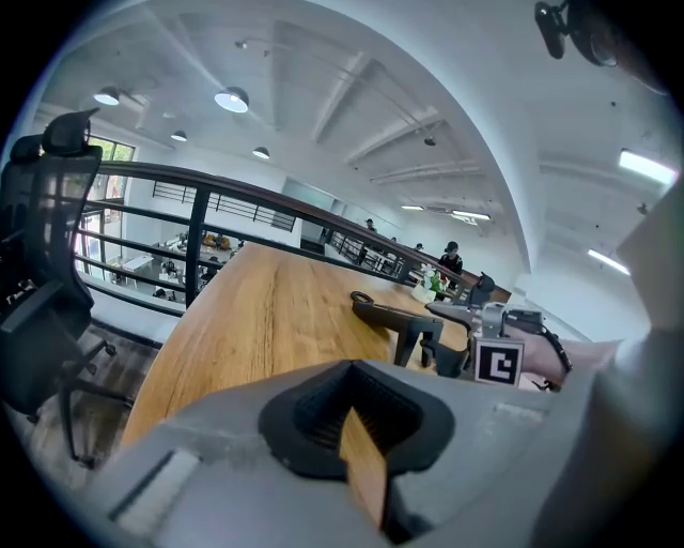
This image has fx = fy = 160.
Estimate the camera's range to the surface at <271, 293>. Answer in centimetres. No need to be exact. 36 cm
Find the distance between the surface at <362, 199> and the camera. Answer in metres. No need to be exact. 5.49 m
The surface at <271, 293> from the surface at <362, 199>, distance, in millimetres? 5936 mm
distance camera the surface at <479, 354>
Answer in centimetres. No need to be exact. 14 cm
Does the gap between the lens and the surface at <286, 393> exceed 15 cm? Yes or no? No
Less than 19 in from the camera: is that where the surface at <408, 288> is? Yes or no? No
